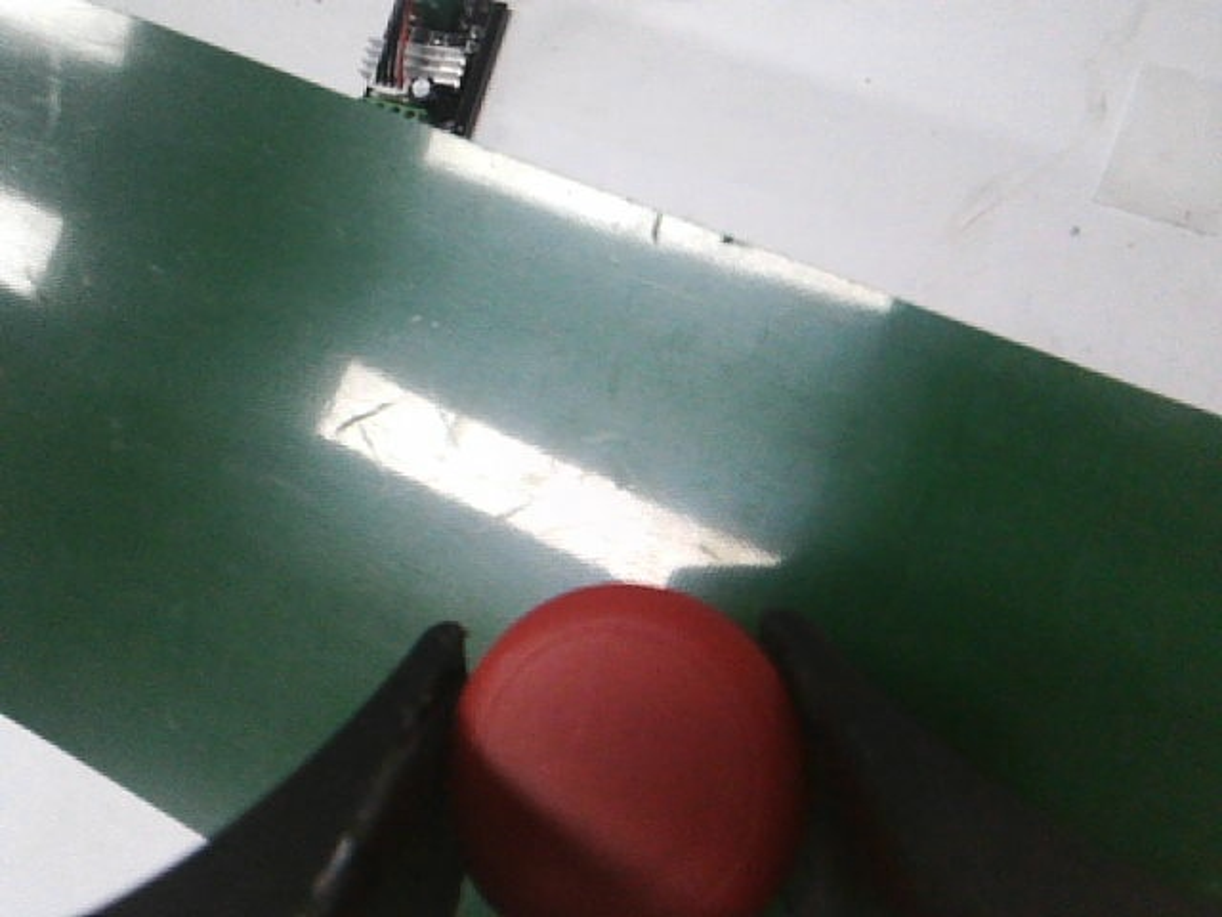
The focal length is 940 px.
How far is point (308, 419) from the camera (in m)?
0.195
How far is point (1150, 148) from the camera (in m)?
0.245
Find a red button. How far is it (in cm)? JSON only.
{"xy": [631, 784], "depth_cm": 8.7}
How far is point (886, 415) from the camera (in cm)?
17.5
